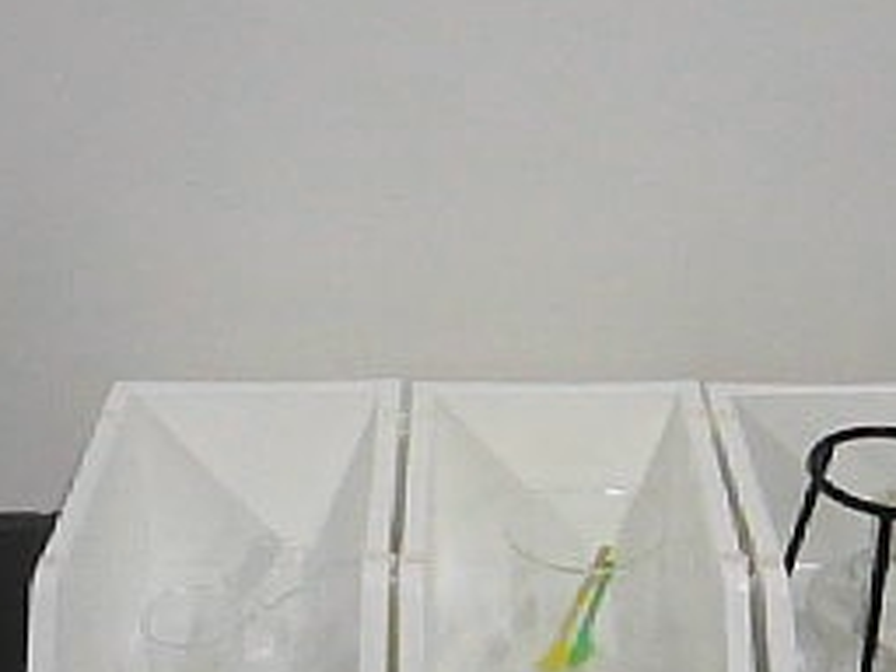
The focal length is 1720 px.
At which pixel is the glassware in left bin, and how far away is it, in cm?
(239, 645), 87.6 cm
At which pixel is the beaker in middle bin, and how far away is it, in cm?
(575, 561), 93.8 cm
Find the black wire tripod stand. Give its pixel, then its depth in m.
(817, 463), 0.921 m
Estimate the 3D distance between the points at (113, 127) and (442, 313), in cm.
20.5
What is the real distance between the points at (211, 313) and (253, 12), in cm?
17.2
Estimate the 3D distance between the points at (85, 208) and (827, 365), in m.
0.423
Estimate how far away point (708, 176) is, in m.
0.938
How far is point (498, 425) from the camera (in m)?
0.919
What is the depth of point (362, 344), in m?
0.976
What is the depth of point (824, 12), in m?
0.902
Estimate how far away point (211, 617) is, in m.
0.897
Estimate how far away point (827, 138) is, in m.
0.927
